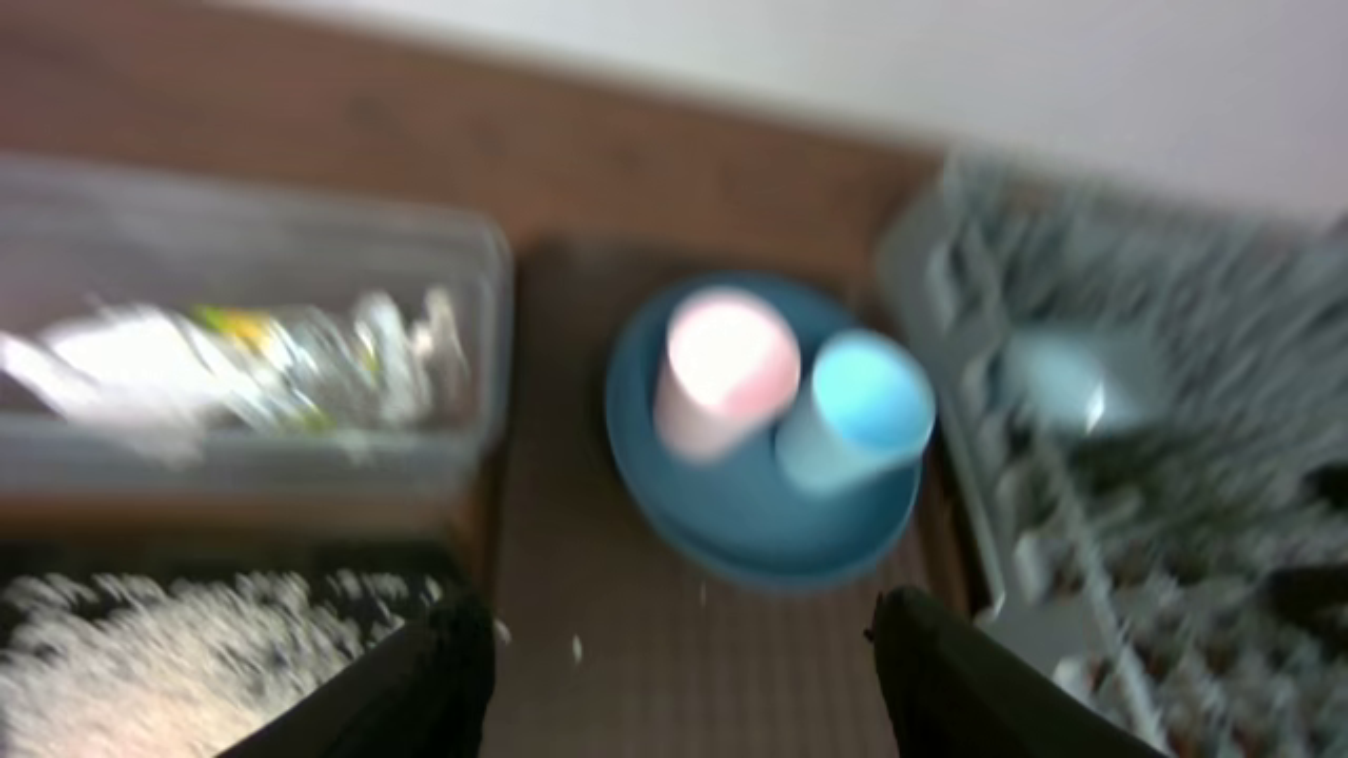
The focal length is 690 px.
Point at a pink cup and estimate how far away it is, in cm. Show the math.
Position in the image: (727, 386)
Edge pixels: (663, 365), (795, 391)
Span in the image = sqrt((795 - 663)**2 + (391 - 365)**2) = 135 px
Physical span ~ 7.4 cm
Distance from the camera = focal length * physical span / span in the image = 690 * 7.4 / 135 = 37.8 cm
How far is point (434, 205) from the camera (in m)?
0.479
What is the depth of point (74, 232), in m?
0.339
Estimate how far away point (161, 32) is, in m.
0.487
